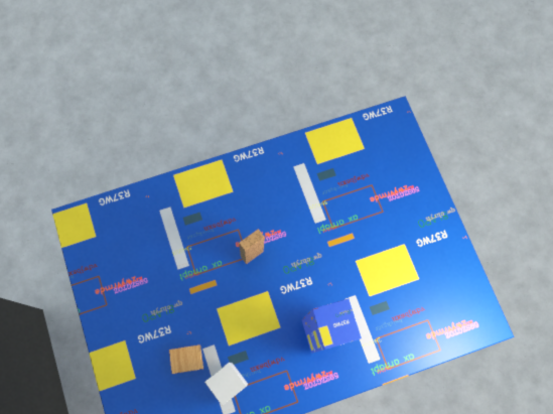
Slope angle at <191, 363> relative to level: 0°
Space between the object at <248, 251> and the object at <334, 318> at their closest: 14.4 cm
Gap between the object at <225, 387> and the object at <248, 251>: 18.2 cm
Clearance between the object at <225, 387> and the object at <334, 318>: 12.7 cm
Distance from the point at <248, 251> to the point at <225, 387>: 22.7 cm
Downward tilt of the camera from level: 74°
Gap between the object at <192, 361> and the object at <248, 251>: 17.0 cm
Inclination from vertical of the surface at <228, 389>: 90°
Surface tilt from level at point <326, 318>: 0°
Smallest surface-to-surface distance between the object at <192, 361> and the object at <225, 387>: 2.4 cm
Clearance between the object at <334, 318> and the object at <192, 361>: 19.0 cm
